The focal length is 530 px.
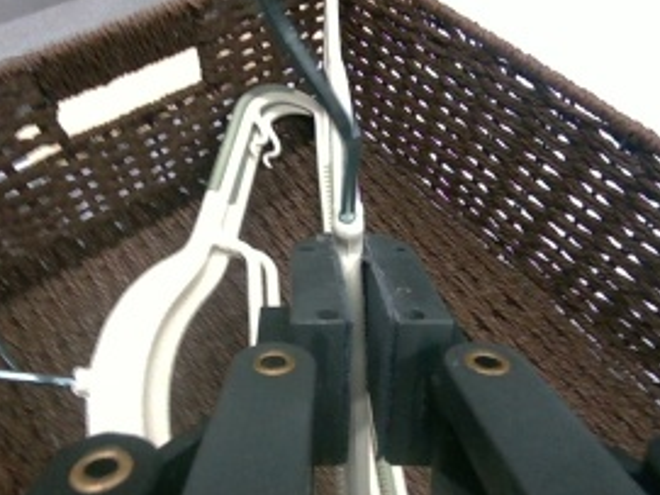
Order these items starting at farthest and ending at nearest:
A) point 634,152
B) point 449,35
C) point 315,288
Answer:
point 449,35, point 634,152, point 315,288

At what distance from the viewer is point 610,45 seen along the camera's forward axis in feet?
1.446

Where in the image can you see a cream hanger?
[191, 279]

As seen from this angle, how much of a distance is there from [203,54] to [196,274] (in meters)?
0.123

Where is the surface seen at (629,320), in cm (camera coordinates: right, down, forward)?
(14.2, 3.5, 25.7)

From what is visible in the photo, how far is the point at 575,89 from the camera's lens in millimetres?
221

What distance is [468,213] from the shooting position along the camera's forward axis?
1.024 feet

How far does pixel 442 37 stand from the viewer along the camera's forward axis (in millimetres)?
259

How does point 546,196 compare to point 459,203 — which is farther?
point 459,203

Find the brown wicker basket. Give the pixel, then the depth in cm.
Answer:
(571, 193), 24.9 cm

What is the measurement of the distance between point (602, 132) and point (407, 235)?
0.122m

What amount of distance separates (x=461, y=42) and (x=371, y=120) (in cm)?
9.9

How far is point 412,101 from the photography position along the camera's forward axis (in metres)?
0.302

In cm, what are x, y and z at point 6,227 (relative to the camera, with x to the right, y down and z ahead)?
(-16.7, -1.0, 26.4)

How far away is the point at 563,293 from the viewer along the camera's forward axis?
285mm

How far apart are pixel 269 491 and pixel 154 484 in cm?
1.3

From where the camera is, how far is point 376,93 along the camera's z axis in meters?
0.325

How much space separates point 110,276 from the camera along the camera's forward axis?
291 millimetres

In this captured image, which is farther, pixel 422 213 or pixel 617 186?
pixel 422 213
